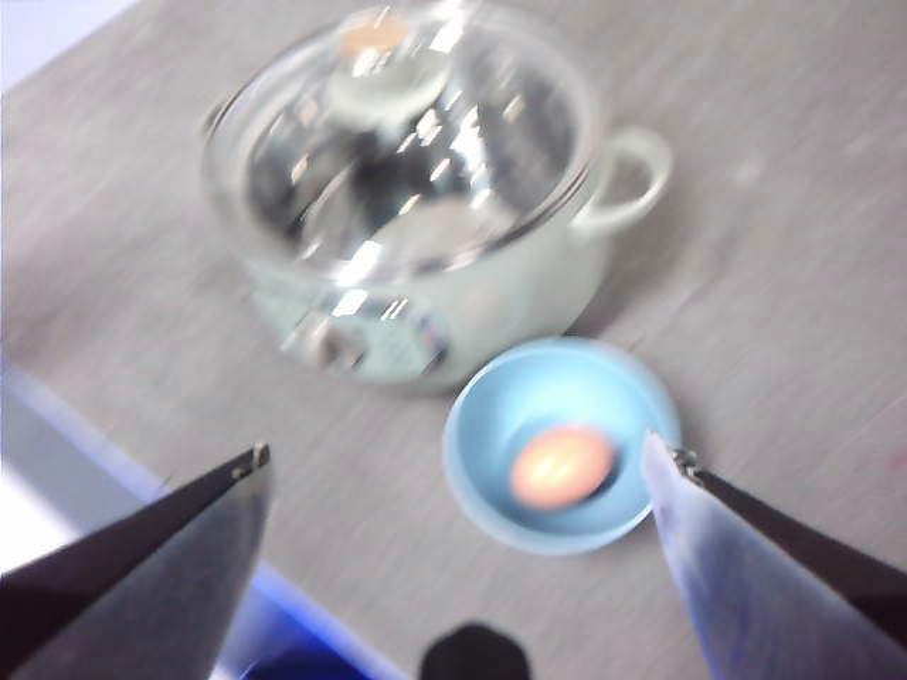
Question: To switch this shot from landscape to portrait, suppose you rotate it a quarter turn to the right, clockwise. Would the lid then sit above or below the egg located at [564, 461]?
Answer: above

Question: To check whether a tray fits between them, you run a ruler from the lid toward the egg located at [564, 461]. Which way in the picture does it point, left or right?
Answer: right

